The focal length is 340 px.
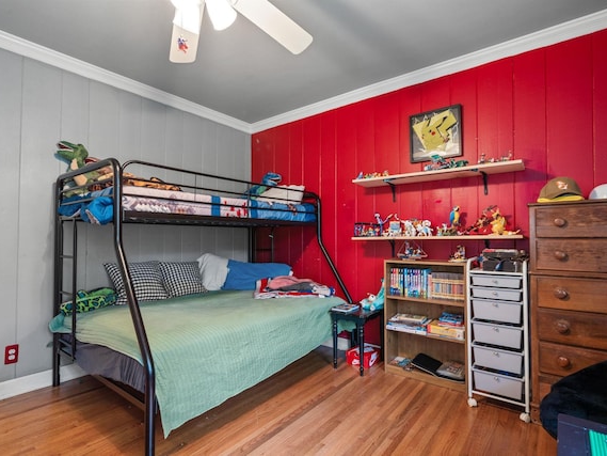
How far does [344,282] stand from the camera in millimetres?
3100

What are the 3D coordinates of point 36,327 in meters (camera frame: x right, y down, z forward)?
(-1.84, 0.68, 2.31)

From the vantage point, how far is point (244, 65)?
2552 millimetres

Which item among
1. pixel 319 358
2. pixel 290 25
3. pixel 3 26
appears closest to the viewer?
pixel 290 25

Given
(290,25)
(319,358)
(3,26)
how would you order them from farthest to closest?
1. (319,358)
2. (3,26)
3. (290,25)

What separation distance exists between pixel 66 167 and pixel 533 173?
326 centimetres

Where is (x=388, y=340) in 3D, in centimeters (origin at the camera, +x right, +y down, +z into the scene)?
(66, 86, 259)

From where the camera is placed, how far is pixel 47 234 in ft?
7.73

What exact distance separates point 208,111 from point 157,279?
5.71ft

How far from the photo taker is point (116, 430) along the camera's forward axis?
1780 millimetres

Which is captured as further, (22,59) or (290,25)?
(22,59)

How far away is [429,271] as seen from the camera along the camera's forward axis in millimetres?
2453

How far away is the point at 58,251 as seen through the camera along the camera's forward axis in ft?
7.64

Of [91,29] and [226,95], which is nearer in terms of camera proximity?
[91,29]

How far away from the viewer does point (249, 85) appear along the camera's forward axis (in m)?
2.88

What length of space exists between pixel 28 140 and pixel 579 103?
3599 millimetres

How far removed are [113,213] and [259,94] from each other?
1819 mm

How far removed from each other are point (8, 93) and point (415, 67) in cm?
288

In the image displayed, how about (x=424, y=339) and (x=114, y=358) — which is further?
(x=424, y=339)

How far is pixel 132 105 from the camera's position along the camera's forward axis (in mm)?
2826

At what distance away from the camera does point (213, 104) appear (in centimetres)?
325

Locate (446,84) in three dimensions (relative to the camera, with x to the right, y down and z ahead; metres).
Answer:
(1.10, -1.10, 2.58)

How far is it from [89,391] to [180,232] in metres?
1.41
